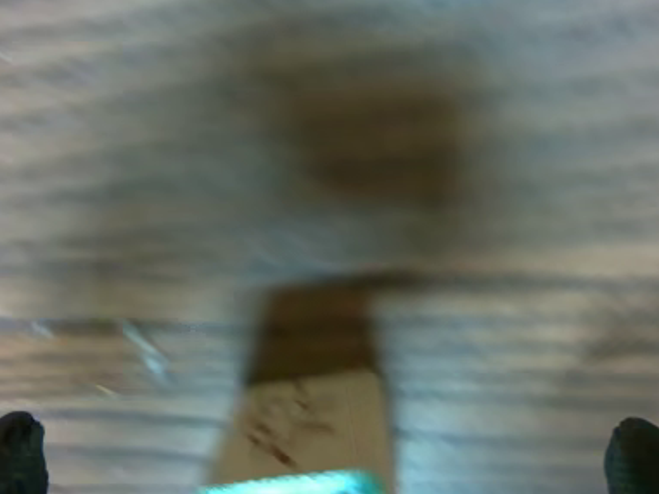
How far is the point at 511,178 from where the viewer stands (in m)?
0.10

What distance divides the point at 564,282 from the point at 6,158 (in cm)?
11.0

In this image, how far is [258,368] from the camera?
11.7 cm

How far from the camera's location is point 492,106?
0.10 meters

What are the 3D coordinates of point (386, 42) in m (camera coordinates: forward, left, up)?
(0.097, -0.010, 0.036)

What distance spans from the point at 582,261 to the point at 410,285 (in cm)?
3.3

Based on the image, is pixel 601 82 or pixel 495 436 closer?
pixel 601 82

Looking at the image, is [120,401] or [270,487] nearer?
[270,487]

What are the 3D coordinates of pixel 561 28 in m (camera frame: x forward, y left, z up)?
(0.094, -0.040, 0.037)

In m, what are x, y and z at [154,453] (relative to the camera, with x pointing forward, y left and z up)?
(0.125, 0.038, -0.046)

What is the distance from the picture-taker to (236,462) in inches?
3.67

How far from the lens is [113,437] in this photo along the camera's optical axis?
124 millimetres

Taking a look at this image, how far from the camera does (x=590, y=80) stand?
0.10m

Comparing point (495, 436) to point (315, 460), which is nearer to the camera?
point (315, 460)

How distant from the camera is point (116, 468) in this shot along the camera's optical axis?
127mm

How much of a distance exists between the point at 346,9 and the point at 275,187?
0.112ft

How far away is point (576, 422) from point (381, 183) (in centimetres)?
6.5

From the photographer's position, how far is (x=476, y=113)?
0.10 m

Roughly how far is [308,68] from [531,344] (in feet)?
0.23

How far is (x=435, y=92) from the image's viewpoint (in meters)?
0.10

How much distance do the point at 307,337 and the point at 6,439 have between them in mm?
54
